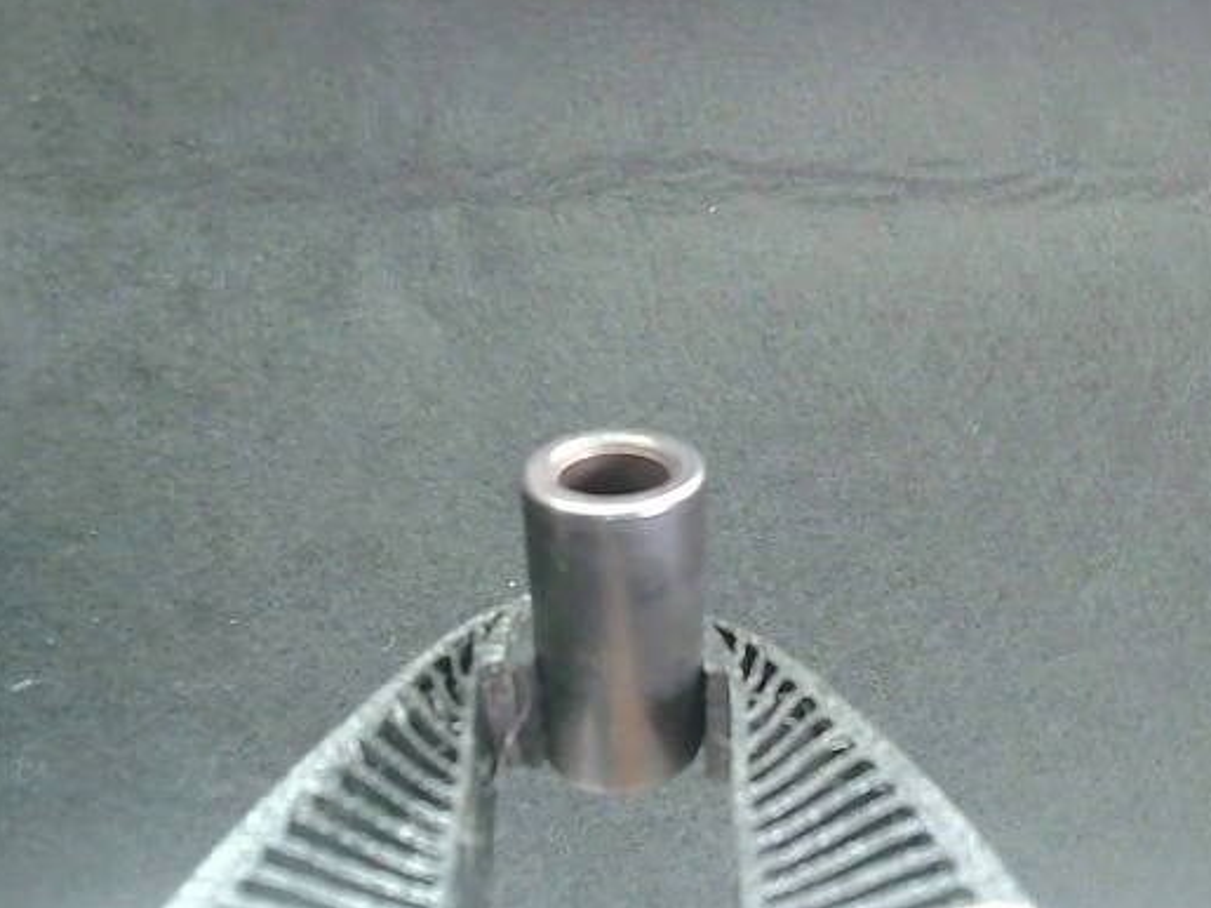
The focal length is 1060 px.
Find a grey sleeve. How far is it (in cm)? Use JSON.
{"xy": [612, 596], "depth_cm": 11.2}
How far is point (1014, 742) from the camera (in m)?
0.275
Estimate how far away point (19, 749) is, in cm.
19.5
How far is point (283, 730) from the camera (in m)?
0.212
